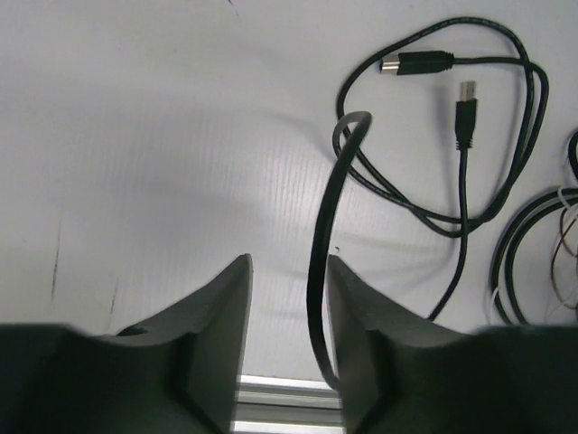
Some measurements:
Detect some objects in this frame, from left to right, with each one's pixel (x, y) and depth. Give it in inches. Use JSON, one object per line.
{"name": "thin white cable", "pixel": [486, 305], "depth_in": 12.4}
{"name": "thin white cable", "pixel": [489, 311], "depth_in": 12.4}
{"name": "coiled black cable", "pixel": [529, 129], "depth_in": 11.6}
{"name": "coiled black cable", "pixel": [545, 204], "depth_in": 12.1}

